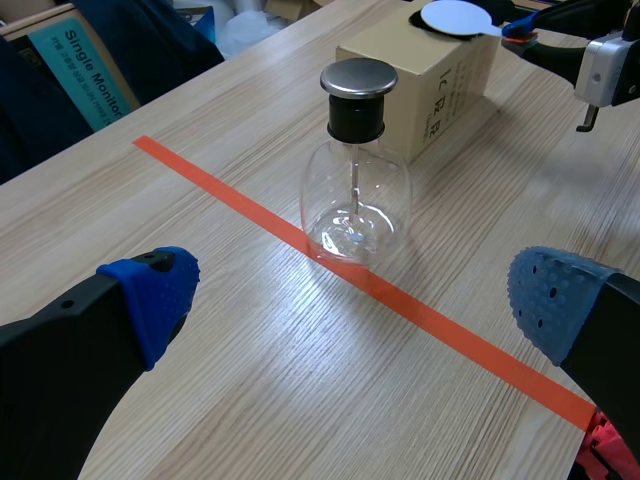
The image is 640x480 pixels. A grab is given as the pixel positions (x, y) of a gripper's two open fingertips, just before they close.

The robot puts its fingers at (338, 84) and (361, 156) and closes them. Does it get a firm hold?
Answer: Yes

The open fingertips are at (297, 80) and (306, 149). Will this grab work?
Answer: No

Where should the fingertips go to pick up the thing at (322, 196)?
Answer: [[307, 106], [412, 128]]

